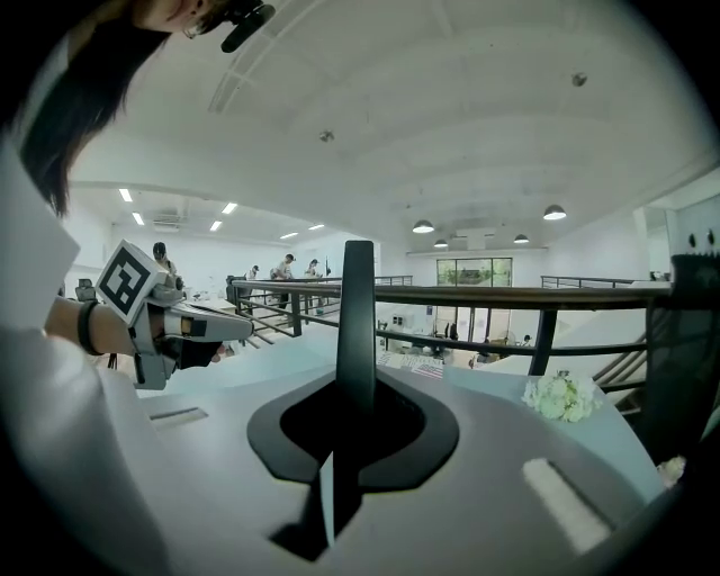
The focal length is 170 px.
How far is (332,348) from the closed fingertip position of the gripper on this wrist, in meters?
0.665

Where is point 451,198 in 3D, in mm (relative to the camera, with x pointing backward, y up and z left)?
(-4316, 2388, -2706)

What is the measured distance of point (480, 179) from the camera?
3.299 meters

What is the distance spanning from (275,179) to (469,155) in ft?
12.657

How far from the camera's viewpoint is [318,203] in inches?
127.68

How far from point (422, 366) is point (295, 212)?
325.9 centimetres

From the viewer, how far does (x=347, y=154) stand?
3.002m

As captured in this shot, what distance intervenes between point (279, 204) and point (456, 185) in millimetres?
4225

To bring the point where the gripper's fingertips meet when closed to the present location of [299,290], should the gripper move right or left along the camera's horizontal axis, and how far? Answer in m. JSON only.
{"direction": "left", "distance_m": 0.399}

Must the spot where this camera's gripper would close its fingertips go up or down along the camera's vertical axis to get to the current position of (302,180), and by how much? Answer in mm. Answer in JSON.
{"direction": "up", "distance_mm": 1863}

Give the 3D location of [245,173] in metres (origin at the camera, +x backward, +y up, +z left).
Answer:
(-2.006, 1.591, 1.697)

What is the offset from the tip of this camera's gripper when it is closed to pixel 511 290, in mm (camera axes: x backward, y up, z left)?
(-375, 15, -547)

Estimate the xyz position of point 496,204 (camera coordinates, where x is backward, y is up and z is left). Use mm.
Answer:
(-4084, 2325, -4209)

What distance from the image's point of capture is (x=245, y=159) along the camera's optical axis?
189.5 cm

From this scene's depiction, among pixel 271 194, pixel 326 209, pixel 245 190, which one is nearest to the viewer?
pixel 245 190

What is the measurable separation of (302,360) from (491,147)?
4495mm

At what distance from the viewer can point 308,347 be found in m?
0.709

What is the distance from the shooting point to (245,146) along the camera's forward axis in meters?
1.796

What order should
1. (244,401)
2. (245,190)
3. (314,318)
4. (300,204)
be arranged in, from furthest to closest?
(300,204) → (245,190) → (314,318) → (244,401)

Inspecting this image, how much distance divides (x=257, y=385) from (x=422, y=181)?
4.815 meters

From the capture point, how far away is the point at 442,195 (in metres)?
4.216

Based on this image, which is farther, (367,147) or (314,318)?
(367,147)

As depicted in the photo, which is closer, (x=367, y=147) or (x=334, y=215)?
(x=367, y=147)

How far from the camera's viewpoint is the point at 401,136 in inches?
100.22

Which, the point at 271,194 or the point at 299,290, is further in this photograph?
the point at 271,194

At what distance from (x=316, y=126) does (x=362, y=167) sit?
1.424 meters

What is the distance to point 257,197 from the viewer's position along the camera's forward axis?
91.16 inches
